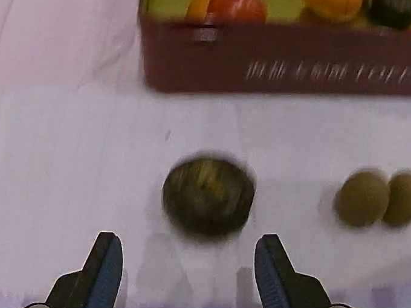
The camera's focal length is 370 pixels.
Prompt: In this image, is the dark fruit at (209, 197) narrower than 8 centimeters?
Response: Yes

